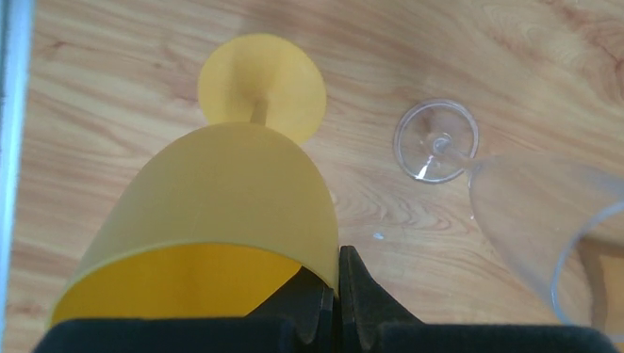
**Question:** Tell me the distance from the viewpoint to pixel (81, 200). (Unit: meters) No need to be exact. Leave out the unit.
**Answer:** 0.33

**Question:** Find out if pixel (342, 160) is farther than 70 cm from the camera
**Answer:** no

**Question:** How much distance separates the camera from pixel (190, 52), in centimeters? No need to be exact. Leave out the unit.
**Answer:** 30

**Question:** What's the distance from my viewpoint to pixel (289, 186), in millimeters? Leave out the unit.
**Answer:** 123

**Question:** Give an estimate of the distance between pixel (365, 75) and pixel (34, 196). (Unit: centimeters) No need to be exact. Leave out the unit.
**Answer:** 27

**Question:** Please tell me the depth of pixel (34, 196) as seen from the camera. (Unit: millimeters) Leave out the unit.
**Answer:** 328

